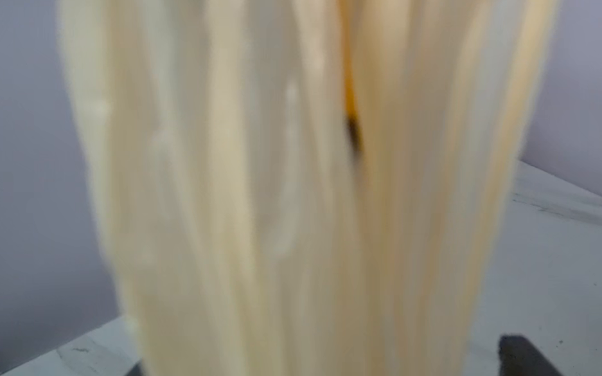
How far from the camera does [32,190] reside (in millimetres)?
483

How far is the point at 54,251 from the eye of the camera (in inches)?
20.47

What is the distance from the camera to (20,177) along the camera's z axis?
47.2 cm

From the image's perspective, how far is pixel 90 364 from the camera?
1.573 feet

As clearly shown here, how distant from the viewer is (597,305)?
0.41m

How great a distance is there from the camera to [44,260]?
1.704ft

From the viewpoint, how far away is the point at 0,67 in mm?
422

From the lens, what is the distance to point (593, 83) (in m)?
0.51

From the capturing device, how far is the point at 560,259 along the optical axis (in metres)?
0.47
